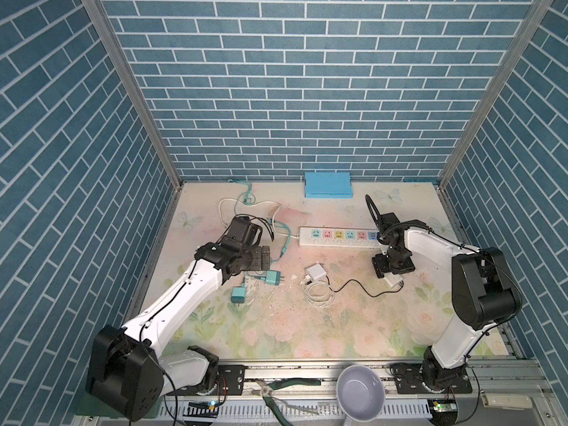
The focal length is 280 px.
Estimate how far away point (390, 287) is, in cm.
91.3
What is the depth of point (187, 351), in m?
0.64
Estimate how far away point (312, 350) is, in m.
0.81
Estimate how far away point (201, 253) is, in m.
0.57
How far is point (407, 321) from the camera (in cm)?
86.1
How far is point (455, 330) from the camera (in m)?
0.57
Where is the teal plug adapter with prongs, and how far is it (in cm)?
(273, 277), 92.3 cm
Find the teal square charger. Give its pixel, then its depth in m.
(238, 294), 0.886 m
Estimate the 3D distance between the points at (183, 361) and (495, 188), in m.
1.05
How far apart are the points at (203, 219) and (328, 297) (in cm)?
57.4
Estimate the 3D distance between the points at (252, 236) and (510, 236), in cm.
80.2
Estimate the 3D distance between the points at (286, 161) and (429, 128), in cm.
58.4
